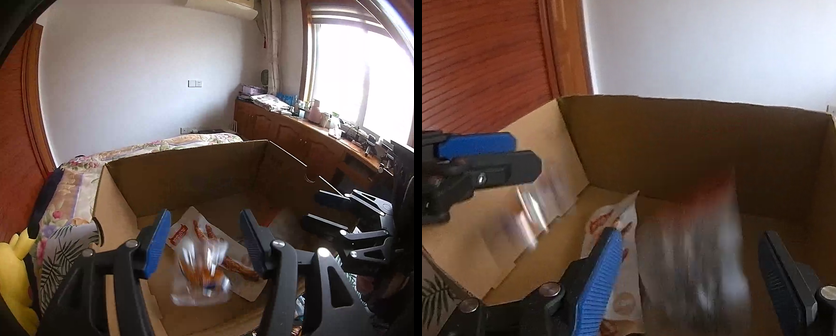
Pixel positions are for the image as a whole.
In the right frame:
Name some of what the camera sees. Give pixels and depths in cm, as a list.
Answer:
- wooden wardrobe [461, 10]: 75.0 cm

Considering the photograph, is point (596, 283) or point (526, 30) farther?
point (526, 30)

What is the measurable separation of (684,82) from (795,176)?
6.063ft

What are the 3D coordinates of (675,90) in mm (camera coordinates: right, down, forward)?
(327, -563, 2031)

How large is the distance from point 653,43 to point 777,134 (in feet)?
6.208

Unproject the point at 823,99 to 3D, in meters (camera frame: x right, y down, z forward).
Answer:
(1.228, -0.446, 1.532)

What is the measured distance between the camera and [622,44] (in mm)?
2048

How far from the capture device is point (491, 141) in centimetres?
19.8

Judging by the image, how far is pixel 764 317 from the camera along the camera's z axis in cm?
18.6

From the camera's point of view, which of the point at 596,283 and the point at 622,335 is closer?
the point at 596,283

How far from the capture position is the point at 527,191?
1.017 ft

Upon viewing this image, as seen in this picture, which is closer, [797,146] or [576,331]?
[576,331]

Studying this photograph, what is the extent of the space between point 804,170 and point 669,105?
0.142 m

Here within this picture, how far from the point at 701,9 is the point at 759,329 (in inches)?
74.46

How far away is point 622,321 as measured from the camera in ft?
0.650

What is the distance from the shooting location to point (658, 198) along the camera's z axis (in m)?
0.340

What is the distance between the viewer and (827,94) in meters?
1.499

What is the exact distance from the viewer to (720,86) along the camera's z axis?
185.3 cm
